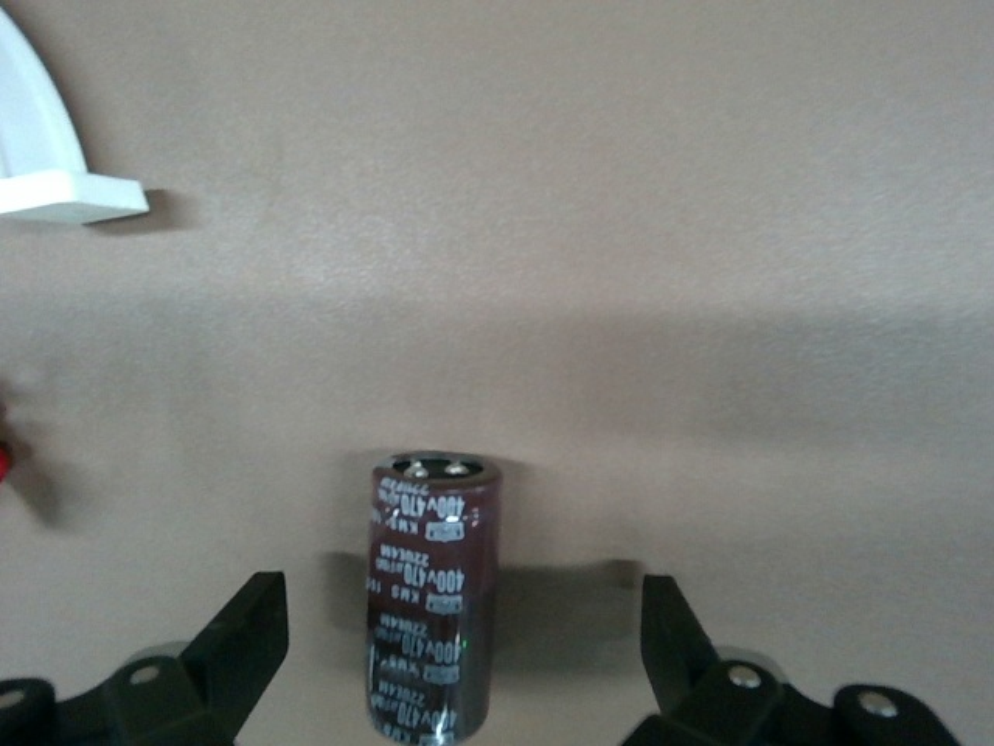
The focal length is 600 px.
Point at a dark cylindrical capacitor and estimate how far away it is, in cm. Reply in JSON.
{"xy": [437, 501], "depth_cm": 12.6}
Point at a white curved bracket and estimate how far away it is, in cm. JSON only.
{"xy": [47, 182], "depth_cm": 13.2}
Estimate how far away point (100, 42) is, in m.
0.152
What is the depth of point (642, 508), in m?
0.151
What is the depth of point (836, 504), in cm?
14.5
